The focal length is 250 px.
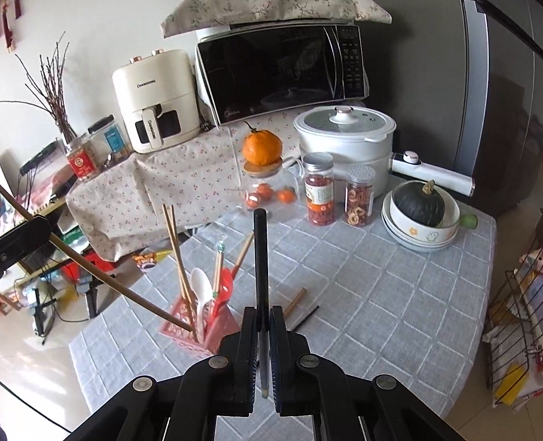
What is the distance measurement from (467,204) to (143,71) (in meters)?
0.989

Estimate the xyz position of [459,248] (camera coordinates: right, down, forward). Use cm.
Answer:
(39.1, 4.3, 40.2)

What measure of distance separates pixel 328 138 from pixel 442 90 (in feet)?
1.453

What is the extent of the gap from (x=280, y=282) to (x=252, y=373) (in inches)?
14.16

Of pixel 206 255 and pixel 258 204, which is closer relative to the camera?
pixel 206 255

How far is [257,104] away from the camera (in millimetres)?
612

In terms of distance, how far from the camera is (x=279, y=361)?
0.243 feet

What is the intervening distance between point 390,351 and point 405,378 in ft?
0.160

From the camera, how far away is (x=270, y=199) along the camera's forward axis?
60.5 centimetres

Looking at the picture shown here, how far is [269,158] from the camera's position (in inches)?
18.74

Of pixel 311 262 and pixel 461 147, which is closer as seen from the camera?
pixel 311 262

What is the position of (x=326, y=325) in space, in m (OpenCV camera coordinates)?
(0.086, 0.160, 0.349)

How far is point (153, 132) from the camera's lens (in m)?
0.564

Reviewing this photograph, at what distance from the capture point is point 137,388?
0.055 m

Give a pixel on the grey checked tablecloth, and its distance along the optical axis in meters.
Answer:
(383,290), 0.377 meters

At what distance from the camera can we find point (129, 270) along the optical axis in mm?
876

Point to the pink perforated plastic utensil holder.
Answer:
(179, 330)

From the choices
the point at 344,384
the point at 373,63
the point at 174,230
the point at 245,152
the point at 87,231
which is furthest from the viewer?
the point at 373,63

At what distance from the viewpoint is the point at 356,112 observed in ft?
1.780

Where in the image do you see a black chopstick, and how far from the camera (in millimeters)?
(261,258), 119 millimeters
